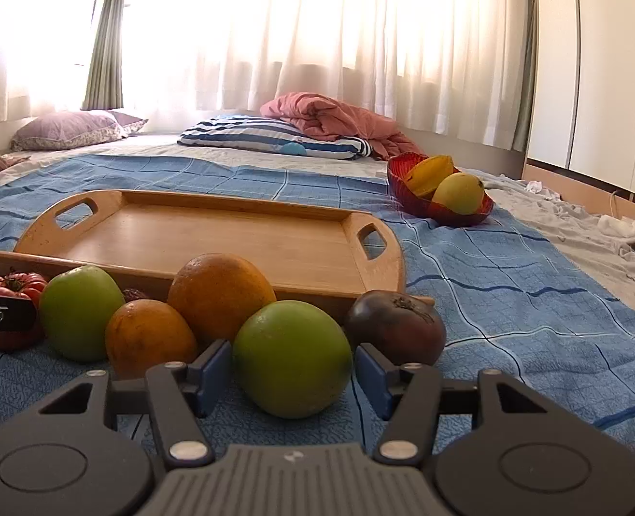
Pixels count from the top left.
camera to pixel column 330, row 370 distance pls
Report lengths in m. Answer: The distance between the lens and pixel column 330, row 370 is 0.154 m.
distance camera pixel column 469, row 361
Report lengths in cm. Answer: In this image, the depth of pixel column 469, row 361 is roughly 20.2 cm.
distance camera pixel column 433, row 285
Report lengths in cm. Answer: Looking through the camera, pixel column 433, row 285 is about 32.3 cm away.
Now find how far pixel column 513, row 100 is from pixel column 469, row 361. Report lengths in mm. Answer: The 3D distance between pixel column 469, row 361 and pixel column 513, row 100 comes to 1963 mm.
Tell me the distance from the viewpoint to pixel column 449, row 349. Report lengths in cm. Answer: The distance between the lens and pixel column 449, row 349 is 22.7 cm.
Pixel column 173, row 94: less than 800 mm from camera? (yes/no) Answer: no
